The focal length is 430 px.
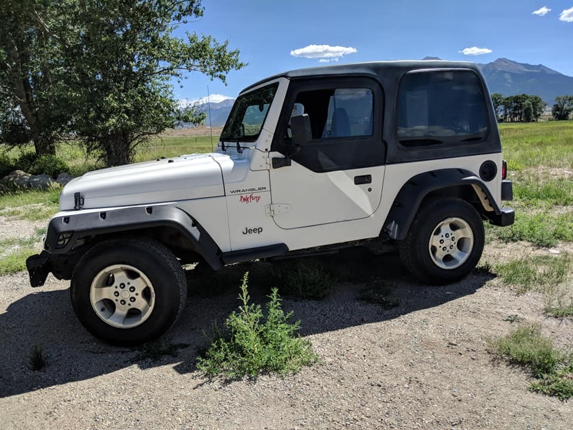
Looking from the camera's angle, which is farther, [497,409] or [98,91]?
[98,91]

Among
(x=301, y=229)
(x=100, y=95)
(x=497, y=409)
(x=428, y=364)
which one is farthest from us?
(x=100, y=95)

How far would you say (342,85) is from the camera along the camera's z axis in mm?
4316

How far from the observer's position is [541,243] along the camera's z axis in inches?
242

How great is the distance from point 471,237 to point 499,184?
74 cm

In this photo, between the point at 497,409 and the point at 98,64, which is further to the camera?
the point at 98,64

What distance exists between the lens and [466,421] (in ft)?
8.84

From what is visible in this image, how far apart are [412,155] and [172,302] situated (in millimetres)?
2858

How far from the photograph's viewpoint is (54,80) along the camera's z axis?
1410 centimetres

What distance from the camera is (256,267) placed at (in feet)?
19.0

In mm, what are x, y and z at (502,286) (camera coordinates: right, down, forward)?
(2424, 799, 4797)

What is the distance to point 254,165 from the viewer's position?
4.02 m

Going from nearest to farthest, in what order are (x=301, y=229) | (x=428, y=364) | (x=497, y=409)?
1. (x=497, y=409)
2. (x=428, y=364)
3. (x=301, y=229)

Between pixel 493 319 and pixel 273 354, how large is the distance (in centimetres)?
217

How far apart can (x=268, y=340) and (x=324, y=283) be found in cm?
136

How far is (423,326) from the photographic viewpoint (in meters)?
3.96

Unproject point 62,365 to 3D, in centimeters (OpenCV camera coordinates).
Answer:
(-190, 128, 364)

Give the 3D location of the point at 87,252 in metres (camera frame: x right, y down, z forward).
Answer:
(-1.75, 0.33, 3.77)

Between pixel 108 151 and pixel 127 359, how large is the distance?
1314 cm

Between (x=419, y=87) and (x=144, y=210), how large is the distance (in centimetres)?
311

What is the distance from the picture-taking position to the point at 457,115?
476cm

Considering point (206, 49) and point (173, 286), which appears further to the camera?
point (206, 49)

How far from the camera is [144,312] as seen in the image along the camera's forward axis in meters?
3.83
